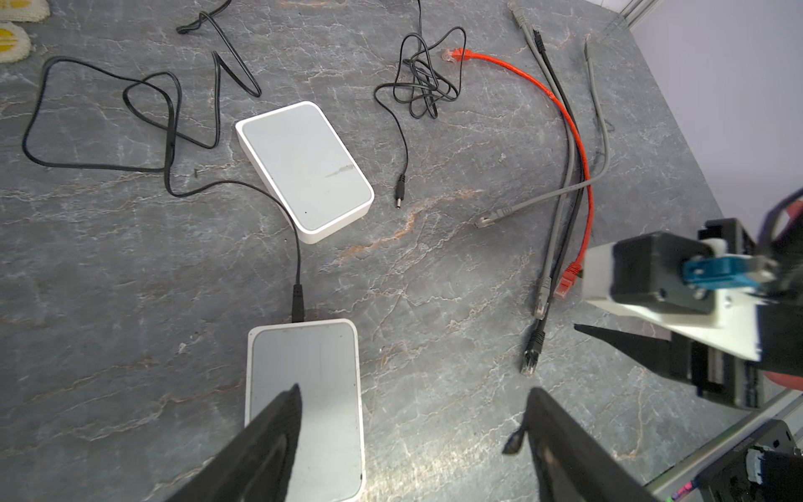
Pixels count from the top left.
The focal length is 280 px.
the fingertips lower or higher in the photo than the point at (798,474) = higher
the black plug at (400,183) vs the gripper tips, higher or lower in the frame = higher
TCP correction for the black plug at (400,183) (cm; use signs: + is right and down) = [-0.3, -1.6]
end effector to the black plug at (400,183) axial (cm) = 21.0
